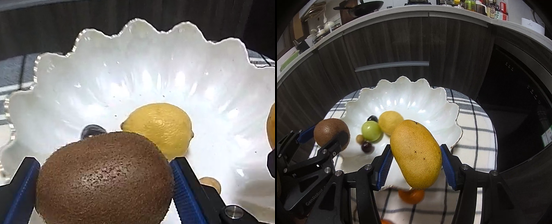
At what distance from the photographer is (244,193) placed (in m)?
0.23

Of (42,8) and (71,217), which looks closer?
(71,217)

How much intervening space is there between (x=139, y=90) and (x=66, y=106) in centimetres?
9.1

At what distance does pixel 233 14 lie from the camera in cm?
80.7

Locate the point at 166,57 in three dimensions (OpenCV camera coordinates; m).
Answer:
(0.036, -0.065, 0.311)

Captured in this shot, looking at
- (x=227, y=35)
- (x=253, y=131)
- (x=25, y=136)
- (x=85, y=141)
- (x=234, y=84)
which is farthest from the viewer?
(x=227, y=35)

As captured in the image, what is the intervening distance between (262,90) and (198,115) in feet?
0.27

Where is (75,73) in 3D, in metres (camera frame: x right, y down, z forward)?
(-0.068, -0.042, 0.278)

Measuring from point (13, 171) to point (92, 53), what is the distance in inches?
6.48

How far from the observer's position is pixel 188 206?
0.09 meters

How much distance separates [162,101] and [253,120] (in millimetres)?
110

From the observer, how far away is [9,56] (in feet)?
2.43

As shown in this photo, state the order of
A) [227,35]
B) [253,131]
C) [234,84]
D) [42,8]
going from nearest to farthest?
[253,131] < [234,84] < [42,8] < [227,35]

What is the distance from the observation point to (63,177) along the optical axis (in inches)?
3.73

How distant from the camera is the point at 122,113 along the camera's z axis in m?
0.29

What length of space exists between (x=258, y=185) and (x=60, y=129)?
20.6cm

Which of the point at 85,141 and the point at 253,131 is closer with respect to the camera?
the point at 85,141

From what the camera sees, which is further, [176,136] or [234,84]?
[234,84]

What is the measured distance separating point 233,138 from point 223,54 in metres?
0.10

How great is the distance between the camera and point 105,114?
289mm

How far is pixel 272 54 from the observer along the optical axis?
705 millimetres

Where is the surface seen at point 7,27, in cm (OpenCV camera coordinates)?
(-37.7, -24.9, 66.3)

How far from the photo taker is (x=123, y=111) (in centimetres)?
29.4
